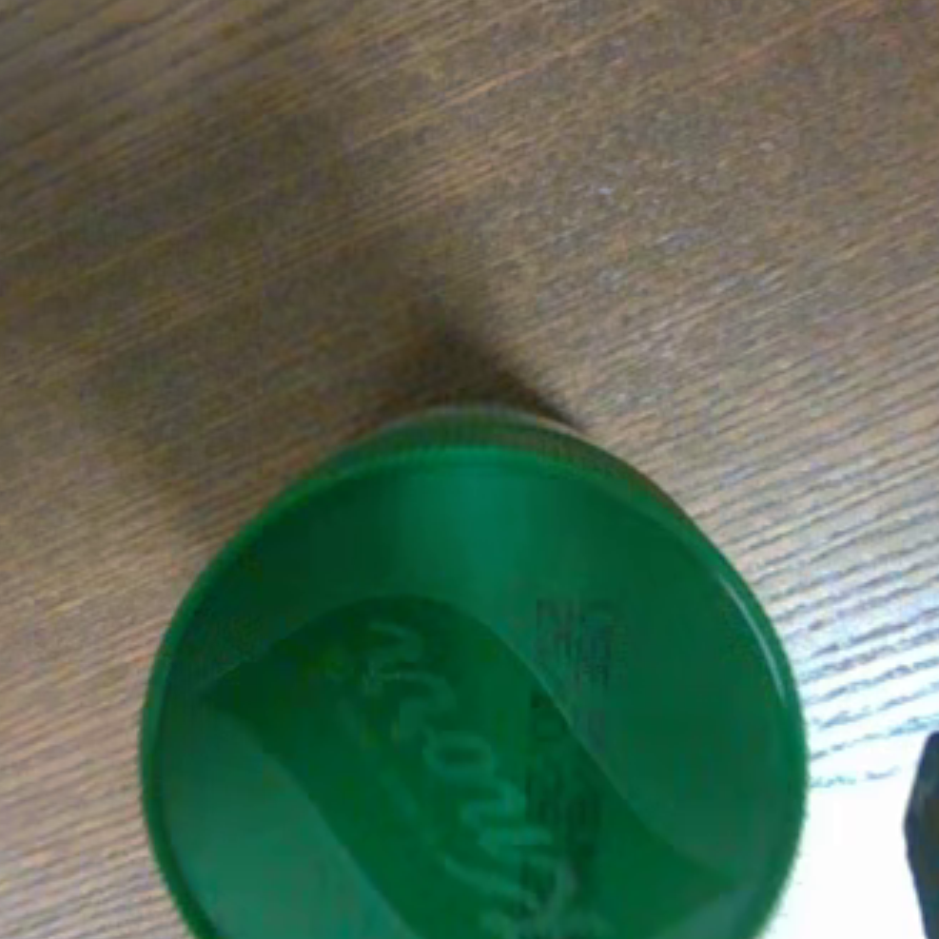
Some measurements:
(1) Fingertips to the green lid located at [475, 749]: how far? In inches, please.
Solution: 0.3 in
